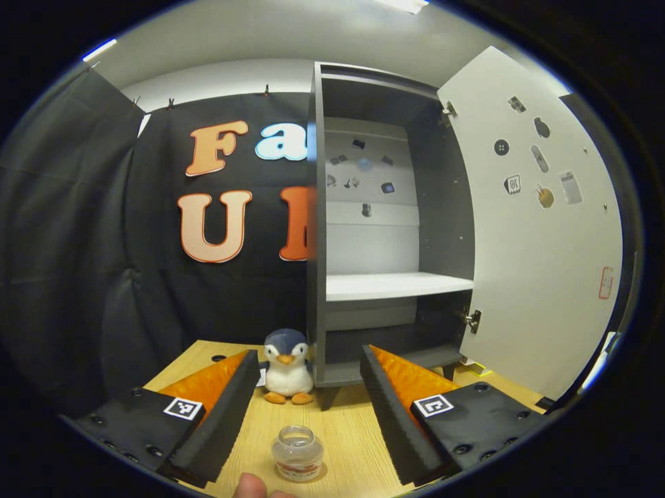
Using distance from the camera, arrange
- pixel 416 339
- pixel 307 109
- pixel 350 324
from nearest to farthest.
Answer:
pixel 416 339, pixel 350 324, pixel 307 109

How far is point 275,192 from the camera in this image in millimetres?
791

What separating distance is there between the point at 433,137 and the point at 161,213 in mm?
1072

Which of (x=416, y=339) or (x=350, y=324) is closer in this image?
(x=416, y=339)

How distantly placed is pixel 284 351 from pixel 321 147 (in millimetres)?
456

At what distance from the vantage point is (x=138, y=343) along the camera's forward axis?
56.1cm

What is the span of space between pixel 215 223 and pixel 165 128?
0.701 m

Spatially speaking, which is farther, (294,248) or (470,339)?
(294,248)

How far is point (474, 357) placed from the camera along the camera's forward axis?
1.202 feet

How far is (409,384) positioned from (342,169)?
2.265 ft

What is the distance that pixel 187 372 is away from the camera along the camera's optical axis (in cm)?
46.5

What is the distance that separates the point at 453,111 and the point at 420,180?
1.003ft

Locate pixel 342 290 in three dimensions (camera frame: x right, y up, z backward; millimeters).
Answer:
(19, -85, -389)

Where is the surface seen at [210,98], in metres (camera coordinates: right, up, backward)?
(-0.611, 0.931, -0.785)

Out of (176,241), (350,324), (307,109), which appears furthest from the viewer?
(307,109)

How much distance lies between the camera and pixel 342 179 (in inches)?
26.44

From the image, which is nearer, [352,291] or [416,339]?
[352,291]

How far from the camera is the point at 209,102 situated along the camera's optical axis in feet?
2.567

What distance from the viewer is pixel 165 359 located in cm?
66.4

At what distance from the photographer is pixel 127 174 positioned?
2.045ft

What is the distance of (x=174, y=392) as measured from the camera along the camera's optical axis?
2.60 inches

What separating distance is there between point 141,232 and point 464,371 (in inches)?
52.10

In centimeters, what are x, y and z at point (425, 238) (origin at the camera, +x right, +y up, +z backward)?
(29.9, 3.7, -66.5)
